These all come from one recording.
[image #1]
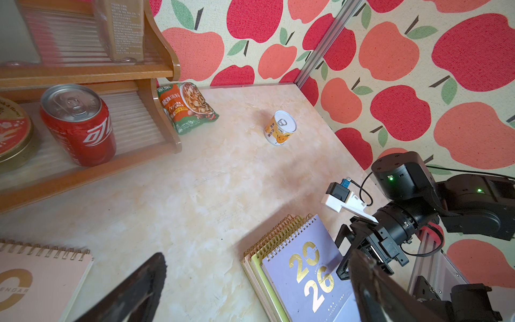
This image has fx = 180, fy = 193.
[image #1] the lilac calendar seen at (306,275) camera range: 29.8 cm
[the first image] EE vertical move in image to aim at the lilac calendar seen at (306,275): down
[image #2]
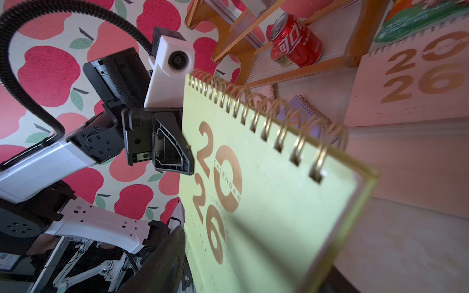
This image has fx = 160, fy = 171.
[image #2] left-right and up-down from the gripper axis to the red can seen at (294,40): right 12.3 cm, up 11.4 cm
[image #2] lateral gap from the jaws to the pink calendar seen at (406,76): right 22.2 cm
